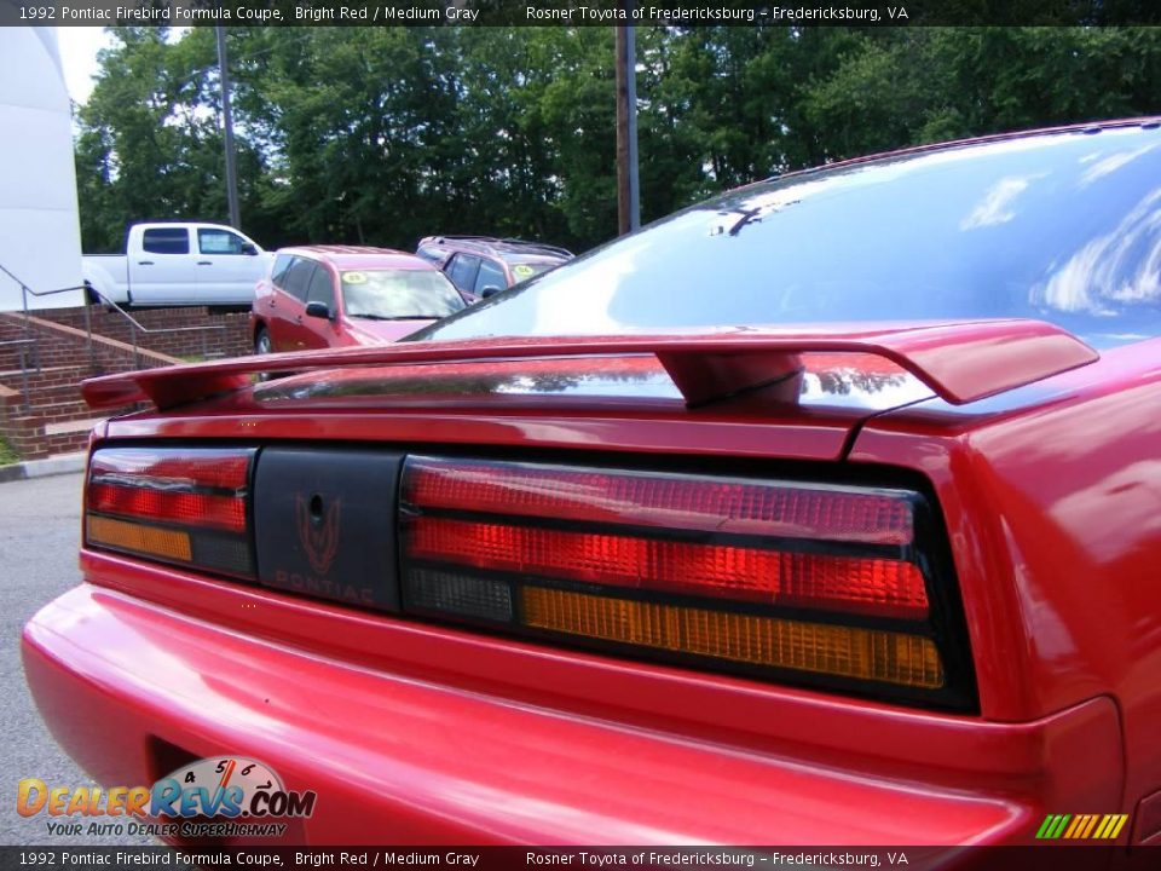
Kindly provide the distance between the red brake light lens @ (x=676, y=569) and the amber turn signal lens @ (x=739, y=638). 0.1 meters.
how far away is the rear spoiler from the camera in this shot 1.6 meters.
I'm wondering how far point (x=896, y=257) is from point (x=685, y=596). 0.8 meters.
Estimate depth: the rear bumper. 1.7 meters.
